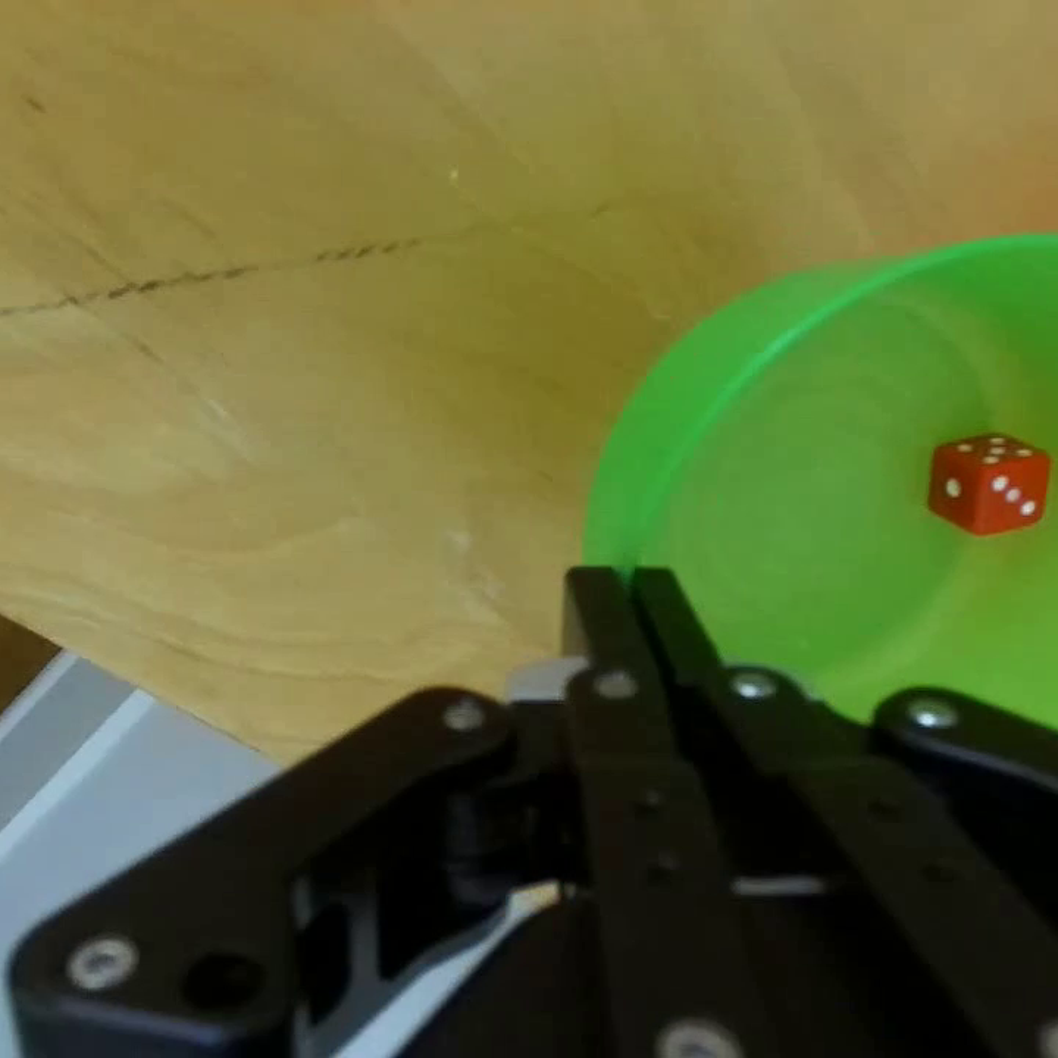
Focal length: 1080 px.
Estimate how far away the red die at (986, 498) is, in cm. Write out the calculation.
Physical size ≈ 2.1 cm
Endpoints: (983, 535), (994, 434)
Apparent size = √((994 - 983)² + (535 - 434)²) = 102 px
Depth = focal length × physical size / apparent size = 1080 × 2.1 / 102 = 22.2 cm
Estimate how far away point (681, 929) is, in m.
0.080
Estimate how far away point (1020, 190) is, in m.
0.252
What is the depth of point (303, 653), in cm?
26.0
